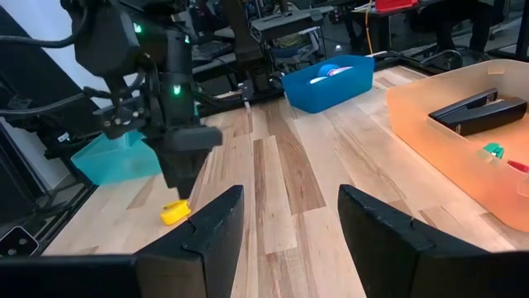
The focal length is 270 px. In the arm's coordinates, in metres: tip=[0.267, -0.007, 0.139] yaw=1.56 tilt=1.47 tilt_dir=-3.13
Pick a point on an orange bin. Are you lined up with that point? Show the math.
Orange bin: at (493, 182)
Spot straight below the gripper: below the image
Offset right in the image ≈ 0.167 m
Offset up in the image ≈ 0.111 m
Image right, in the arm's axes = (cos(yaw), sin(yaw)) = (cos(1.56), sin(1.56)) = (0.011, 1.000)
Image up, in the arm's axes = (-sin(yaw), cos(yaw)) = (-1.000, 0.011)
Move = offset right · image right + offset up · image up = 0.167 · (0.011, 1.000) + 0.111 · (-1.000, 0.011) = (-0.109, 0.168) m
Target = tip + move = (0.267, -0.007) + (-0.109, 0.168) = (0.158, 0.161) m
Distance to move = √((-0.109)² + 0.168²) = 0.200 m
Lined up (within 0.02 m)? 0.200 ≥ 0.02, so no
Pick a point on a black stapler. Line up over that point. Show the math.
Black stapler: at (478, 114)
Spot straight below the gripper: below the image
Offset right in the image ≈ 0.250 m
Offset up in the image ≈ 0.254 m
Image right, in the arm's axes = (cos(yaw), sin(yaw)) = (cos(1.56), sin(1.56)) = (0.011, 1.000)
Image up, in the arm's axes = (-sin(yaw), cos(yaw)) = (-1.000, 0.011)
Move = offset right · image right + offset up · image up = 0.250 · (0.011, 1.000) + 0.254 · (-1.000, 0.011) = (-0.251, 0.253) m
Target = tip + move = (0.267, -0.007) + (-0.251, 0.253) = (0.016, 0.246) m
Distance to move = √((-0.251)² + 0.253²) = 0.356 m
Already lined up (within 0.02 m)? 0.356 ≥ 0.02, so no
